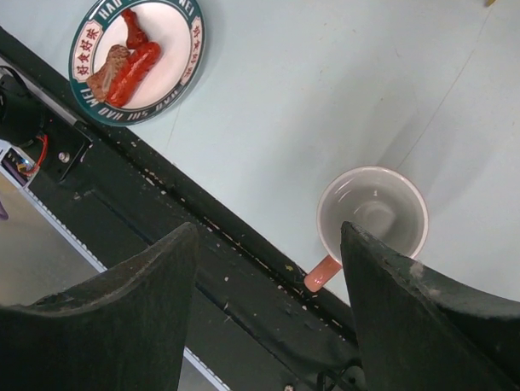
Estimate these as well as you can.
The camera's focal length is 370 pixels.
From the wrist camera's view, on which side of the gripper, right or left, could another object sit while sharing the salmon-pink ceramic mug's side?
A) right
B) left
A
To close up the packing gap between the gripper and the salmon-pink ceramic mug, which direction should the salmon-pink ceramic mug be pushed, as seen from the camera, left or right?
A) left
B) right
A
